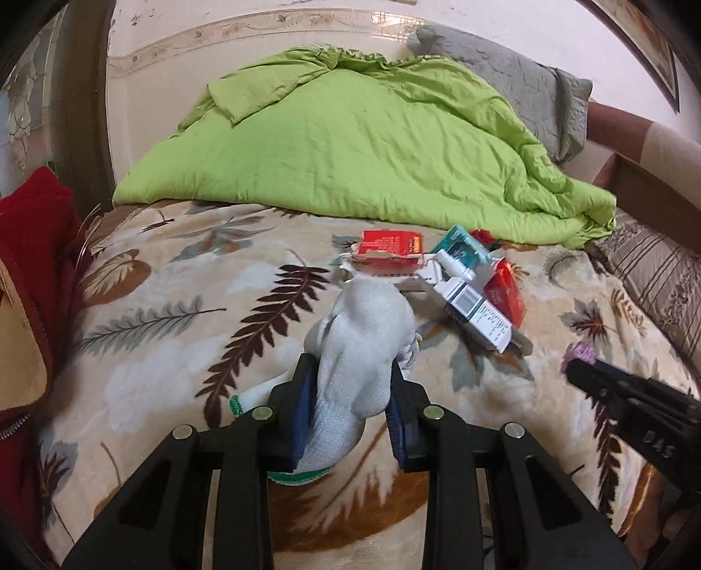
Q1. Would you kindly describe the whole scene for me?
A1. A black two-jaw gripper is over a bed or couch covered with a leaf-patterned fabric, with a pale knitted item between its jaws. A small pile of boxes and packages lies beyond it, and bedding and a pillow are piled against the wall. Part of a second black gripper is visible on the right, and dark red fabric is on the left.

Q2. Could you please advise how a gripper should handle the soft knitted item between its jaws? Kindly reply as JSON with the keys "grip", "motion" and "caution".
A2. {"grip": "Close gently but firmly on the bunched fabric", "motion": "Lift slowly straight up before moving sideways", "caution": "Keep loose ends from snagging on nearby items"}

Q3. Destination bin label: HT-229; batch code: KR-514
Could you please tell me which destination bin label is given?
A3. The destination bin label is HT-229.

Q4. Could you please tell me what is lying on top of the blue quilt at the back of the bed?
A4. The quilt at the back is actually bright lime green, not blue, and a grey pillow rests behind it.

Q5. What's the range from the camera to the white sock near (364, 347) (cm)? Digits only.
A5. 9.3

